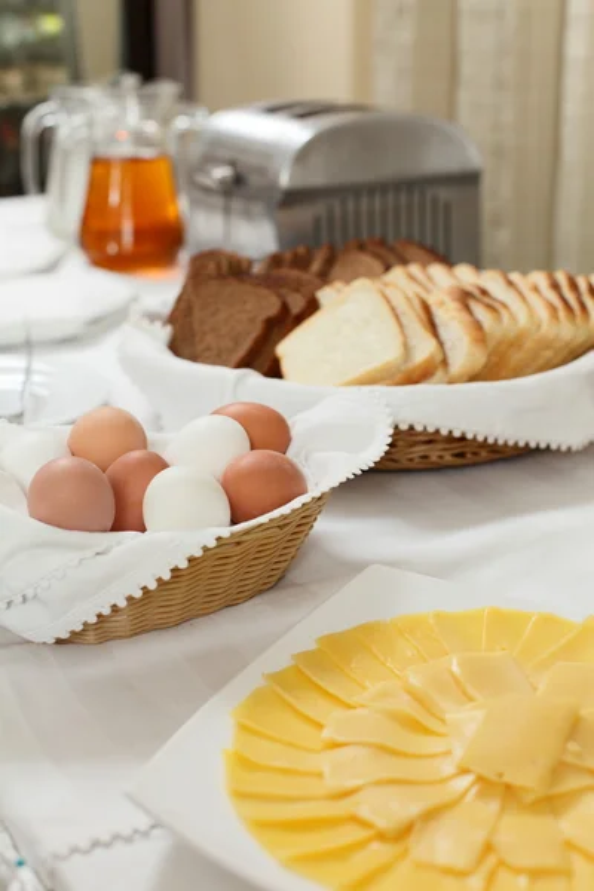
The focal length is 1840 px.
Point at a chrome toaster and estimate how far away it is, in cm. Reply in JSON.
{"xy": [331, 178], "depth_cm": 171.5}
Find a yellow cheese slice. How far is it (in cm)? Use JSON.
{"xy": [380, 767], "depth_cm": 93.6}
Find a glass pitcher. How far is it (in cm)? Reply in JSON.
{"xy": [134, 177], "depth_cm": 181.3}
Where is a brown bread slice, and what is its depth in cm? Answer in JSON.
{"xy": [233, 322], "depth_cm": 140.8}
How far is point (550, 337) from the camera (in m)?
1.335
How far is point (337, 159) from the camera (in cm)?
171.5
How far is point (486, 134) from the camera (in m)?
2.200
